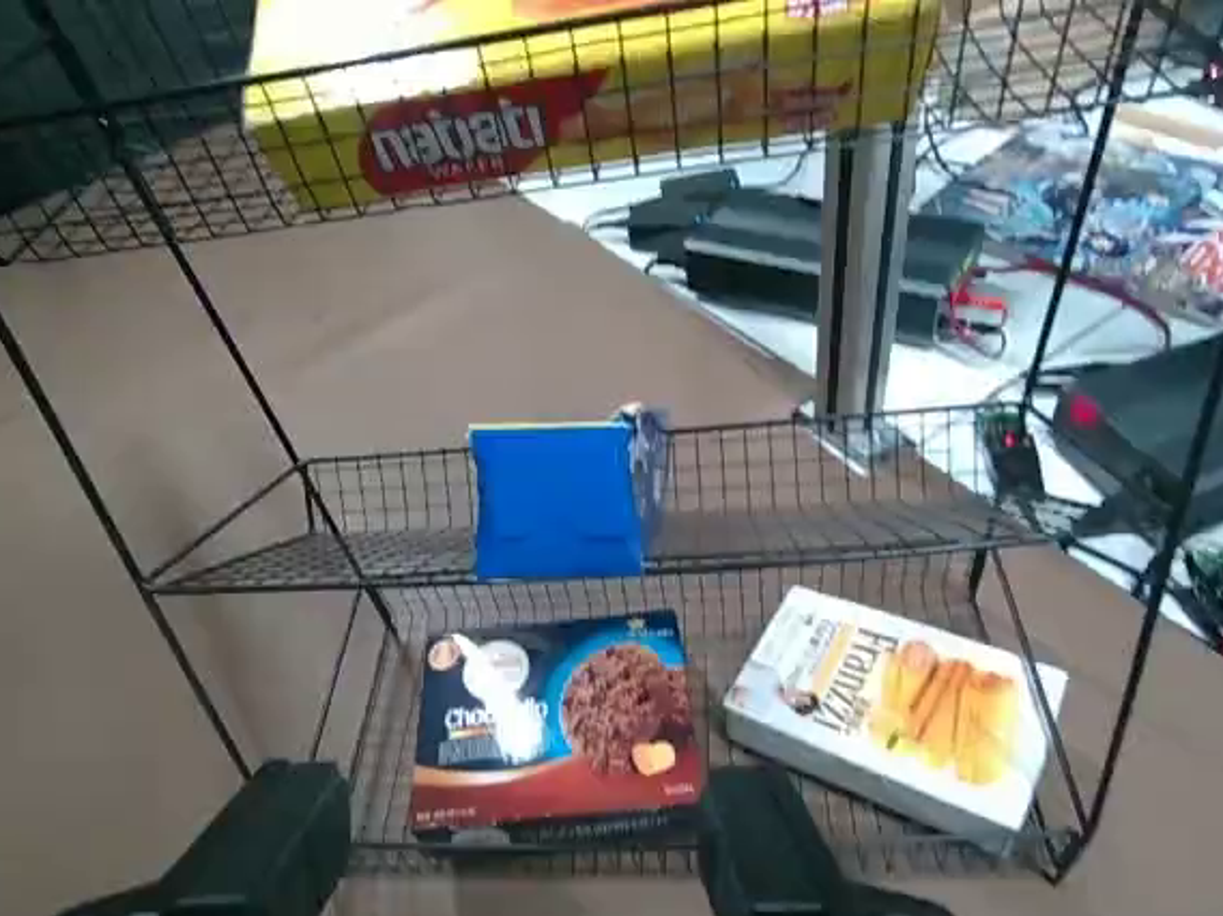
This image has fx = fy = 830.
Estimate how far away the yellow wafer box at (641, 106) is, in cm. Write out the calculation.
Real span ≈ 19.1 cm
Edge pixels: (243, 106), (910, 106)
Span in pixels = 910 - 243 = 667 px
Depth = focal length · real span / span in pixels = 830 · 19.1 / 667 = 23.8 cm
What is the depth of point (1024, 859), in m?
0.430
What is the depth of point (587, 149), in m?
0.249
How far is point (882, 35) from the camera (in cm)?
21.7
